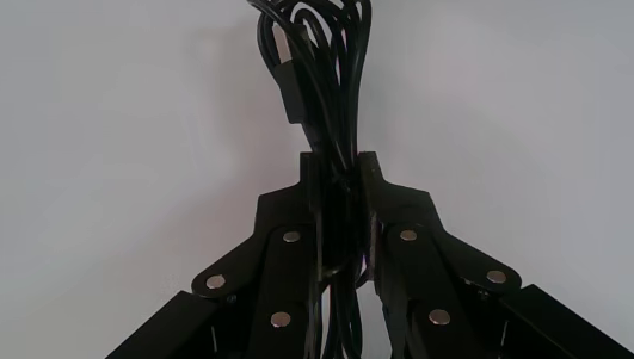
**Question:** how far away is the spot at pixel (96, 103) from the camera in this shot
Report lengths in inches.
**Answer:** 7.0 in

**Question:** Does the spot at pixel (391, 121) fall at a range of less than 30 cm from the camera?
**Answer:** yep

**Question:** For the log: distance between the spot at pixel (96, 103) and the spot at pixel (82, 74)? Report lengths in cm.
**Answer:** 1.1 cm

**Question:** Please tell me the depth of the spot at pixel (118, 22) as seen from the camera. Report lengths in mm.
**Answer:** 182 mm

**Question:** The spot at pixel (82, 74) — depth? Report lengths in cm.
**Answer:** 17.7 cm

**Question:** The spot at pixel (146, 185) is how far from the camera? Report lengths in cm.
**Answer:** 18.6 cm

